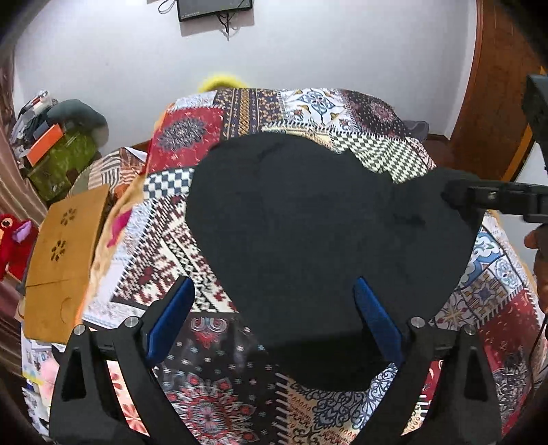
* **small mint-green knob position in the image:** not in this picture
